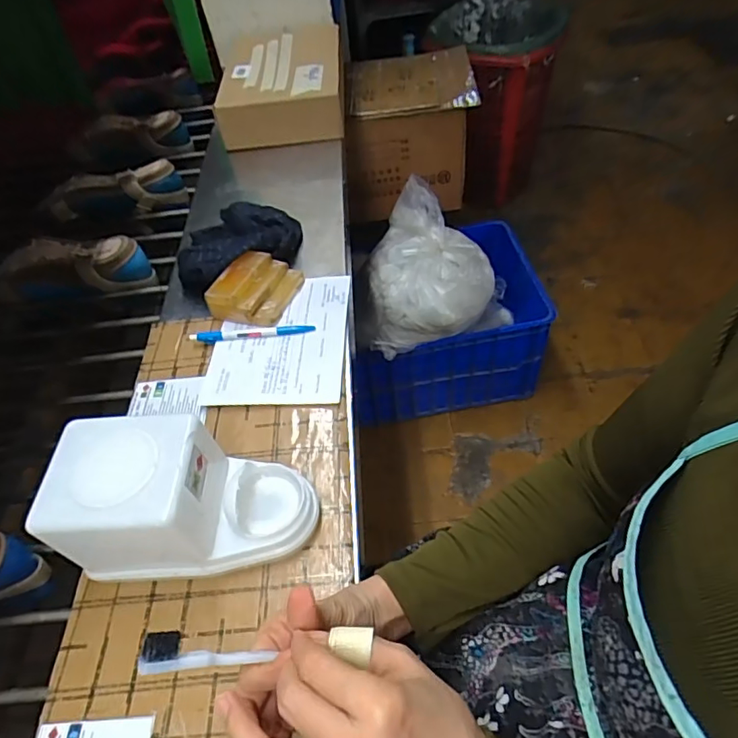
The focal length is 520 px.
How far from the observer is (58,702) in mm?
376

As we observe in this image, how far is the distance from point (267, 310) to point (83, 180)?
50.6 cm

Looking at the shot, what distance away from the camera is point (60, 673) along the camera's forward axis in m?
0.390

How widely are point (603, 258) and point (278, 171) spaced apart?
1463 mm

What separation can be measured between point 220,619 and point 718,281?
6.484ft

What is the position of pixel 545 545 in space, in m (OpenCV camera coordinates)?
(0.137, 0.137, 0.390)

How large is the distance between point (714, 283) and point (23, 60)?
2038 mm

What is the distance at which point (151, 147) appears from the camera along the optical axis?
3.403 feet

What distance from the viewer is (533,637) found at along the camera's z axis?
0.353m

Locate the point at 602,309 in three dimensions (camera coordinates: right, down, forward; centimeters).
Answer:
(78.4, -19.9, 172.9)

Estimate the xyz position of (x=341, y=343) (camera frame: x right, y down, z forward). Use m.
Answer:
(-0.031, -0.029, 0.590)

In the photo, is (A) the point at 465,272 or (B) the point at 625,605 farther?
(A) the point at 465,272

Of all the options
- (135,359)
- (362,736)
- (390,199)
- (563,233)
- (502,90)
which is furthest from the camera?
(563,233)

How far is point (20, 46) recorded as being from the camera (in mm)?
1101

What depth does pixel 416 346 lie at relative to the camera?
120.9 cm

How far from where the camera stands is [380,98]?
127.5 centimetres

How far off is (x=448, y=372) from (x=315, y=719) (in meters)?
1.147

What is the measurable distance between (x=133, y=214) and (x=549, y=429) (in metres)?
1.125

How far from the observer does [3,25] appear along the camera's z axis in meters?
1.062

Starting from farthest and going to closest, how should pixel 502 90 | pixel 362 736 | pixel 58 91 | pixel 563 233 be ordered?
pixel 563 233, pixel 502 90, pixel 58 91, pixel 362 736

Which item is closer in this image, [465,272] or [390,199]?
[465,272]

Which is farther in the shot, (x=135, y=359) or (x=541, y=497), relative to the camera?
(x=135, y=359)

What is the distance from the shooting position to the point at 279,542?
41.5 centimetres
